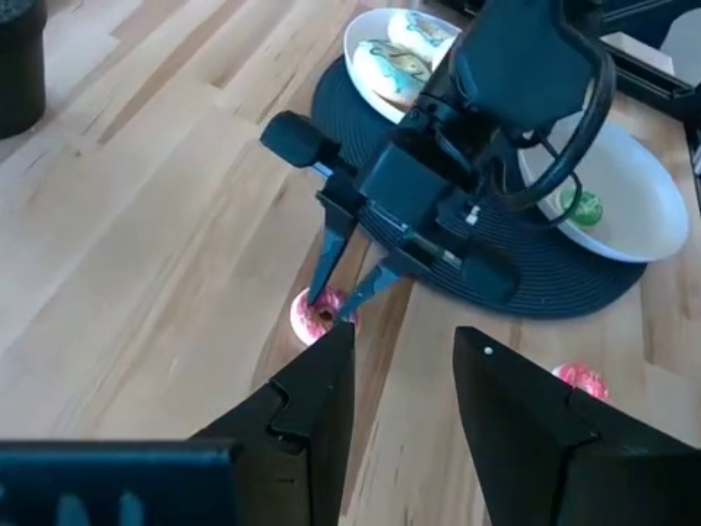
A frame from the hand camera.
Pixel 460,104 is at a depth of 0.24 m.
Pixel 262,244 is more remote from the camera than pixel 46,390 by 0.09 m.
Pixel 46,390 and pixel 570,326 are 0.39 m apart.
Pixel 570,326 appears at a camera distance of 0.41 m.
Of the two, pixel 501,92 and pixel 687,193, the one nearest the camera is pixel 501,92.
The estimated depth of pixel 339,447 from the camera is 0.08 m.
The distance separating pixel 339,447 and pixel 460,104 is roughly 0.20 m.
